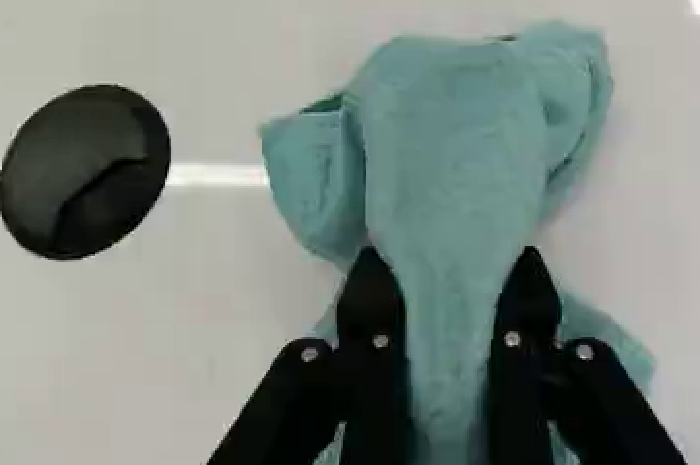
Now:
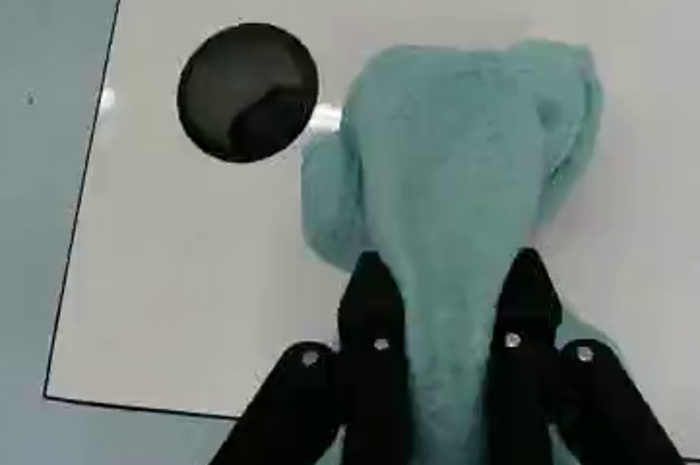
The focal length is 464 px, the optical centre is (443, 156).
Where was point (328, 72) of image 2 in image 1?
[181, 137]
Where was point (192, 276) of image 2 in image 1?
[3, 414]
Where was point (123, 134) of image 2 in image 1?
out of view
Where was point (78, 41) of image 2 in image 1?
hidden
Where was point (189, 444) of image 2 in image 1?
out of view
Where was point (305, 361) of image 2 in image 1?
on the gripper
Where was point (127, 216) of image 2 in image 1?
out of view
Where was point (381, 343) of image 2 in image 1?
on the gripper
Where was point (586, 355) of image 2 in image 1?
on the gripper
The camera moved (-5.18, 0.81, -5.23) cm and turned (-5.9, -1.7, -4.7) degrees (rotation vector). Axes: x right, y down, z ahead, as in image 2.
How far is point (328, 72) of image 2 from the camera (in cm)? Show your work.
In image 1: (181, 137)
Lens distortion: small
Without the rotation = (181, 137) rotated by (5.9, 1.7, 4.7) degrees = (200, 69)
Disparity in x = 200 - 328 = -128 px
Pixels from centre = 200 - 443 = -243 px
Depth = (focal length · move right - pixels from centre · move ahead) / disparity = (464 · (-5.18) - (-243) · (-5.23)) / (-128) = (-2403.52 - 1270.89) / (-128) = -3674.41 / (-128) = 28.7 cm
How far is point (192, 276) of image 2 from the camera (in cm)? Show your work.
In image 1: (3, 414)
Lens distortion: too large to triangulate
Depth ≈ 26.8 cm
